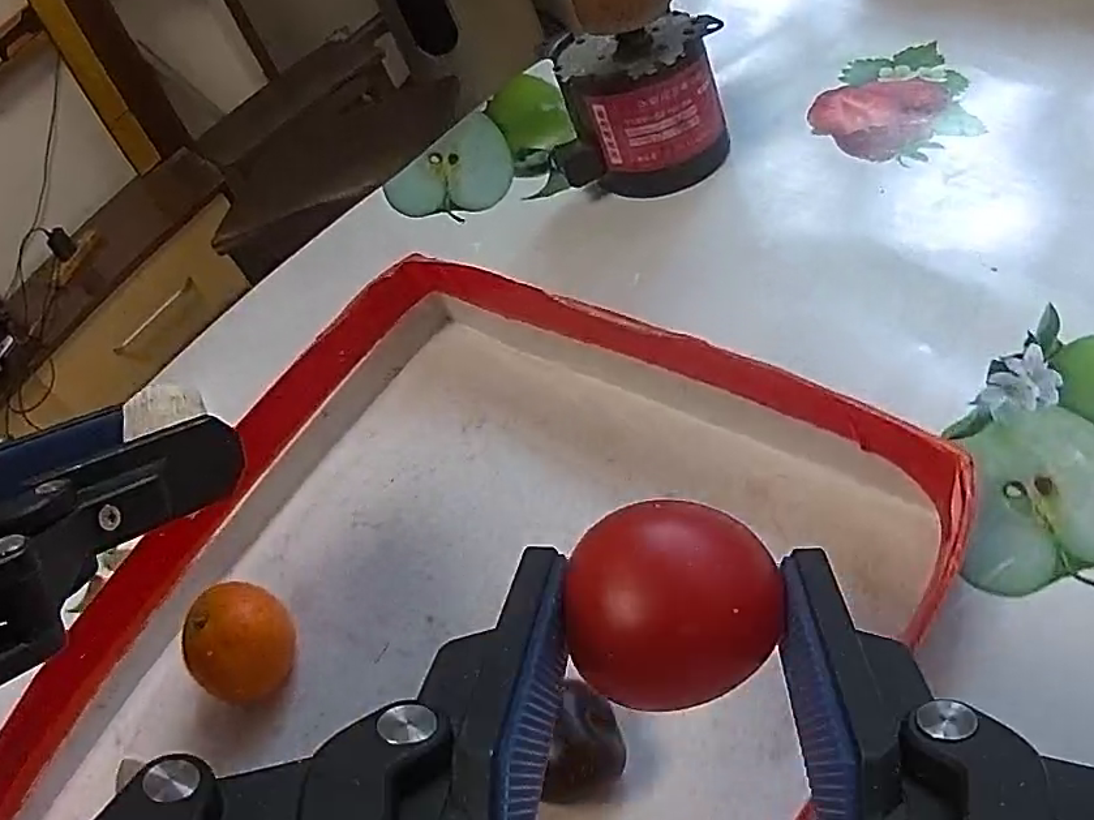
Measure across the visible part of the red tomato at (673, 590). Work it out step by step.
True span ≈ 3.0 cm
Edges: (673, 499), (673, 709)
Span in pixels = 709 − 499 = 210 px
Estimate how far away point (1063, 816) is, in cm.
6.2
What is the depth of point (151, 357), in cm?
146.9
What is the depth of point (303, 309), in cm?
29.4
